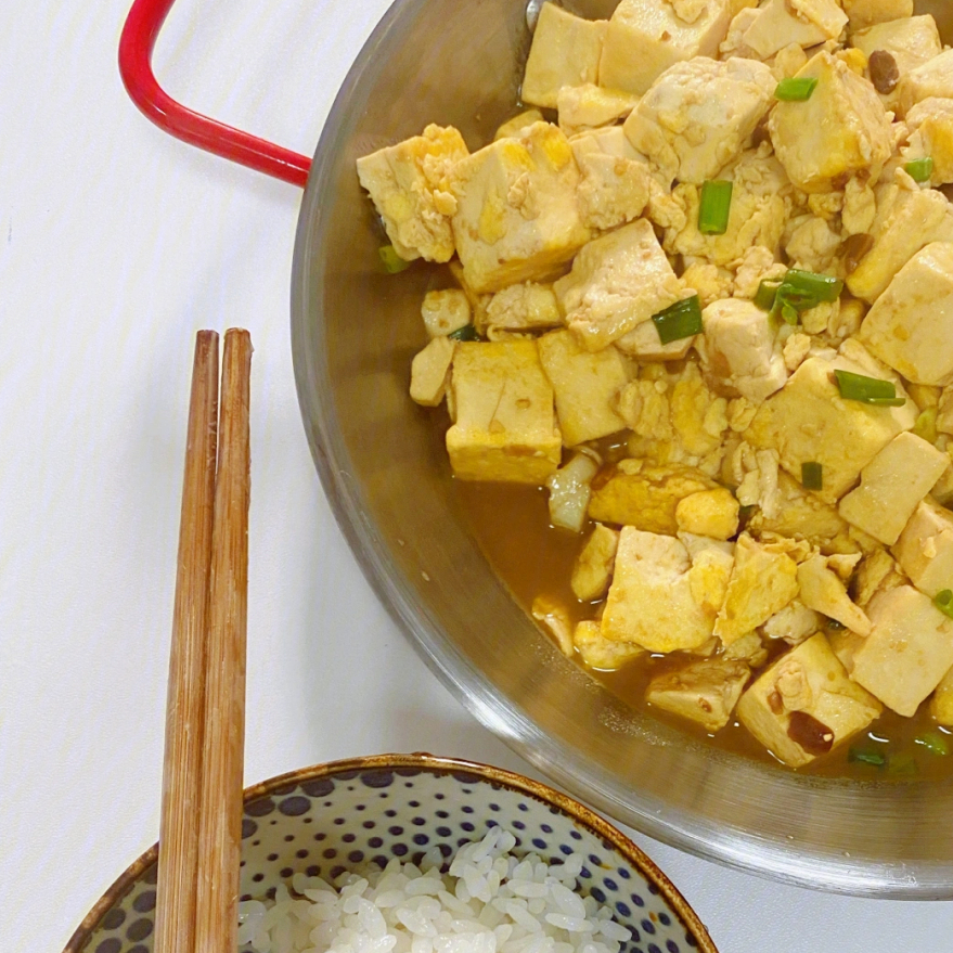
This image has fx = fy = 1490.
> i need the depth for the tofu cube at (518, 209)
23.3 centimeters
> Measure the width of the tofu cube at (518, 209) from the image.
2.2 centimeters
